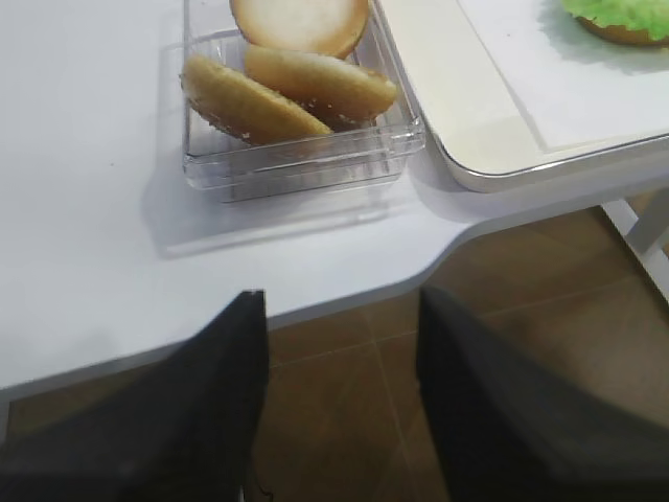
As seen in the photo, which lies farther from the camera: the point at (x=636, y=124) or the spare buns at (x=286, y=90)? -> point at (x=636, y=124)
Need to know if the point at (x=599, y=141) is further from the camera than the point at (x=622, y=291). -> no
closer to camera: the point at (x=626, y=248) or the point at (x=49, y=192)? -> point at (x=49, y=192)
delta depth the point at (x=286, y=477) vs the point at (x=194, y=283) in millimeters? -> 680
